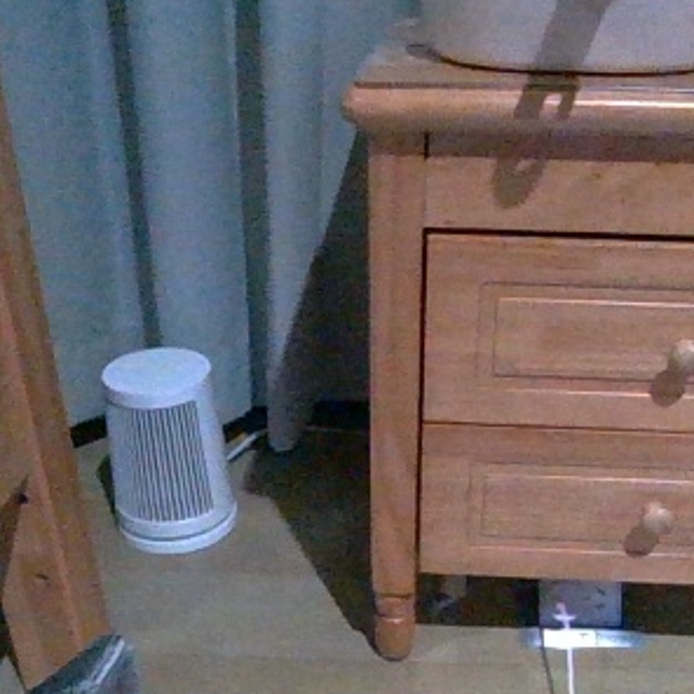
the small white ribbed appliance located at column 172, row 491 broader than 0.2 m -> No.
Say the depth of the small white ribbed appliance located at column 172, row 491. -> 0.989 m.
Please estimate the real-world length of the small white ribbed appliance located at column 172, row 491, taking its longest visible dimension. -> 0.220 m.
